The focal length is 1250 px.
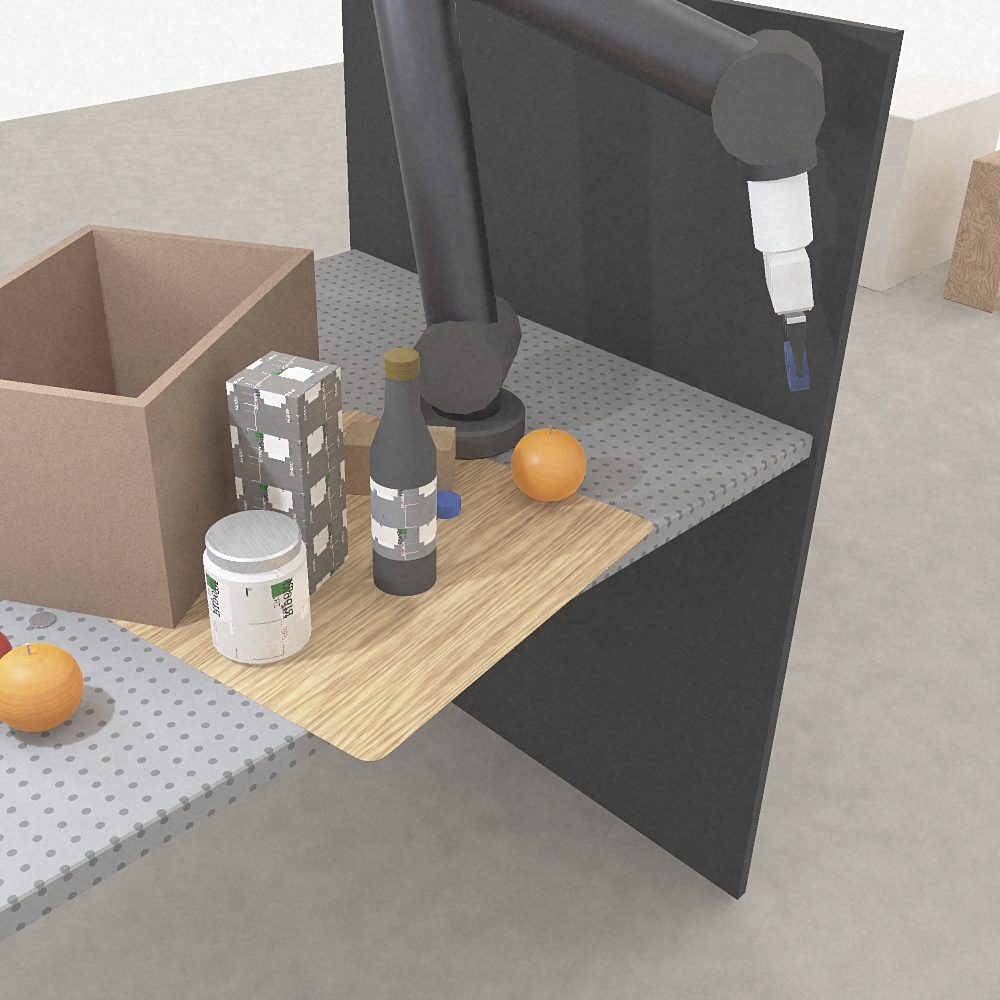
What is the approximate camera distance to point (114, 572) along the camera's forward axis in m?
1.094

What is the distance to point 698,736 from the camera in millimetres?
1787

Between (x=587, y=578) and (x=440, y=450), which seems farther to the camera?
(x=440, y=450)

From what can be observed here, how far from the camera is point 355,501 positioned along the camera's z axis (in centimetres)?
130.6

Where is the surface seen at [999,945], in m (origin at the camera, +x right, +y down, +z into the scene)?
(0.715, 0.638, 1.797)

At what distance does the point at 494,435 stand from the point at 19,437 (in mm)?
517

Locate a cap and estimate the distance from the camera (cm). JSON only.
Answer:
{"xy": [448, 504], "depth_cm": 127.8}

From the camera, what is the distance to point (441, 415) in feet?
4.590

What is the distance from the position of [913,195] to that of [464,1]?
2.625 metres

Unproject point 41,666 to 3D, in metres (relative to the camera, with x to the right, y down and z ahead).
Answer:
(-0.353, 0.128, 0.966)

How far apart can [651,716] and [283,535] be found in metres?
0.940

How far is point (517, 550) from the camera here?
1235 millimetres

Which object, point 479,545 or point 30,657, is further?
point 479,545

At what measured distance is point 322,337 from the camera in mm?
1661

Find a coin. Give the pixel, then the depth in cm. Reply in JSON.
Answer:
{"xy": [42, 620], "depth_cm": 111.5}

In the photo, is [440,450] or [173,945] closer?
[440,450]

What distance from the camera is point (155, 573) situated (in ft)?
3.555

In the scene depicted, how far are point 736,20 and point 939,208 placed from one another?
2955 mm

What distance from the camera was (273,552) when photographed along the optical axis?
40.32 inches
